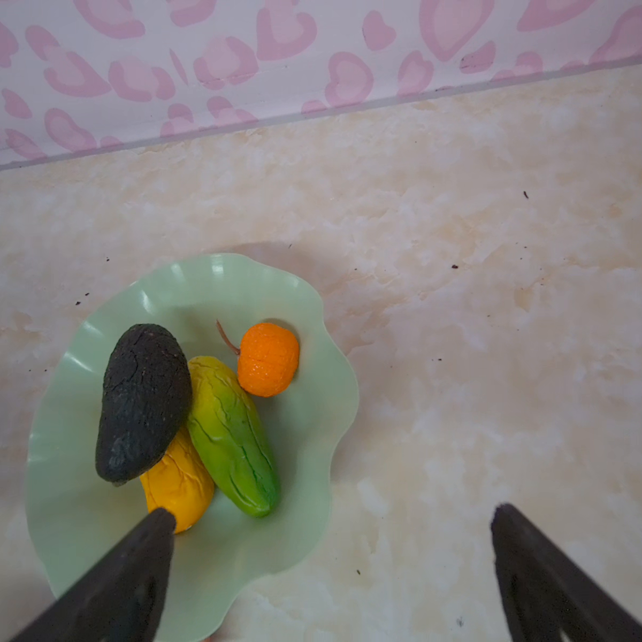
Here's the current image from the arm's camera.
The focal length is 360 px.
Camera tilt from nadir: 28 degrees
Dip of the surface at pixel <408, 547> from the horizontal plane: 0 degrees
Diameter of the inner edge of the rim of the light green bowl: 21.0 centimetres
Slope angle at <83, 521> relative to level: 51 degrees
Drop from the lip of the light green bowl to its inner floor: 5.4 centimetres
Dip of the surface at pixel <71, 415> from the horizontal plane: 46 degrees
